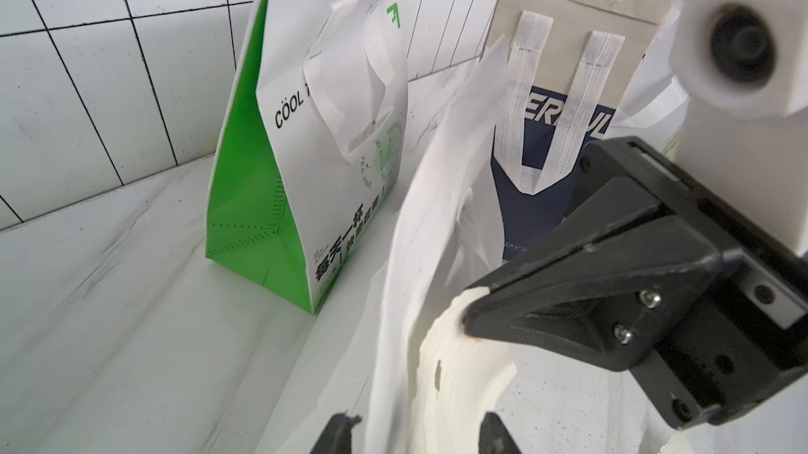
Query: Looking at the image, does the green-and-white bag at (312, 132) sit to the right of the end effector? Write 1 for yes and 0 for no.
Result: 0
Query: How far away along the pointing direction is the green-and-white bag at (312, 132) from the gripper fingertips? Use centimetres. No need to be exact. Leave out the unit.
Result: 16
